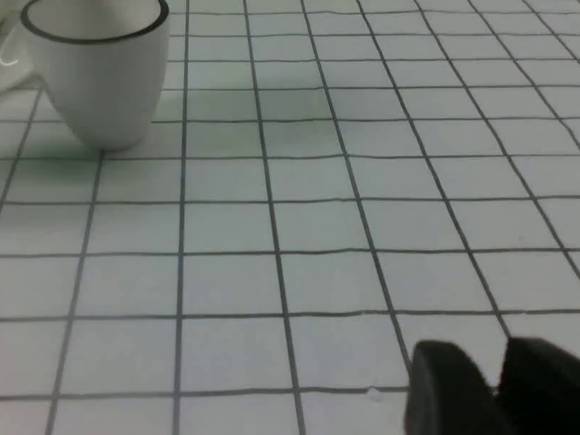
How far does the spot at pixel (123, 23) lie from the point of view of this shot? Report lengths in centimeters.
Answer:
37.0 centimeters
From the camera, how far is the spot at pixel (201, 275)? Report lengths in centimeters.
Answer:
31.0 centimeters
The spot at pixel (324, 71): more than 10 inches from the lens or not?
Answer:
yes
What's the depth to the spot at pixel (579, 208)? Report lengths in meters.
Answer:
0.368 meters
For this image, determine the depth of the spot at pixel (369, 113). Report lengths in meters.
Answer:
0.429 meters
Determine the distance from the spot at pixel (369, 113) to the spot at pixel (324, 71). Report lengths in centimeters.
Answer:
5.9 centimeters
